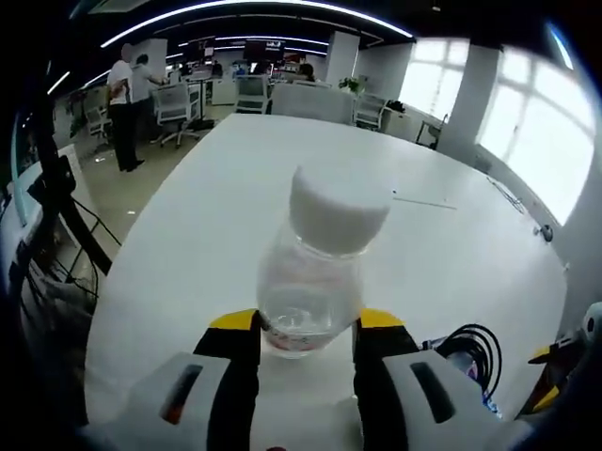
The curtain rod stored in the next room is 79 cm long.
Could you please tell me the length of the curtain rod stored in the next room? 79 cm
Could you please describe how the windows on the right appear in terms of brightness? The windows look very bright and overexposed.
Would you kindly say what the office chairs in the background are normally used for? Sitting on
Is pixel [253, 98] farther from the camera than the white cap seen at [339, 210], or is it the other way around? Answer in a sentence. As for pixel [253, 98] and the white cap seen at [339, 210], the farther away is pixel [253, 98].
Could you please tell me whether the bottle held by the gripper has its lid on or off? The bottle's lid is on.
